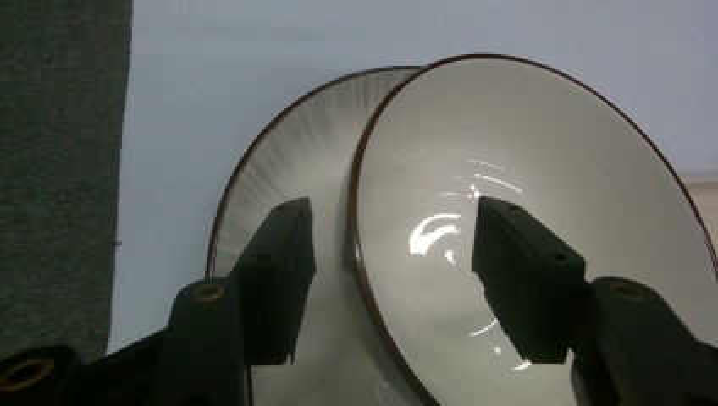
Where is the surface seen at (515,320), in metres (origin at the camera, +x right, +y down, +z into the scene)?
(0.034, 0.026, 0.079)

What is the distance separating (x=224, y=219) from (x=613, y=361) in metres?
0.10

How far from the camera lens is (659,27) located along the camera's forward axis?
28.5 centimetres

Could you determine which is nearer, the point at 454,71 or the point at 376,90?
the point at 454,71

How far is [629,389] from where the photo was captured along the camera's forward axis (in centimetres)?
4.9

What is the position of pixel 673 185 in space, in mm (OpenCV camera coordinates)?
(101, -5, 116)

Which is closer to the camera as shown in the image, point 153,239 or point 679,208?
point 679,208

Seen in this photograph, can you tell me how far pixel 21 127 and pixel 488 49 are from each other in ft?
2.90

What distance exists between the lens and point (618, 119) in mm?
120

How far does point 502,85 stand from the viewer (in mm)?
122

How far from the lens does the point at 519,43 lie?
0.23 metres

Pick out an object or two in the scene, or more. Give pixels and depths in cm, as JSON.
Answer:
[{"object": "white bowl", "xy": [549, 153], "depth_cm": 13.8}, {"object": "ribbed white plate", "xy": [288, 144], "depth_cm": 13.9}]

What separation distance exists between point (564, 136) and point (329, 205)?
0.09m

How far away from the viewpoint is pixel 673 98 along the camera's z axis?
0.26 meters

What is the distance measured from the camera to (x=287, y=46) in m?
0.18

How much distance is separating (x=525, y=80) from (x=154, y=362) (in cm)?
12.6

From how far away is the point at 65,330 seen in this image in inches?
24.55

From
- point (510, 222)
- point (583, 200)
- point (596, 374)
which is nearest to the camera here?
point (596, 374)
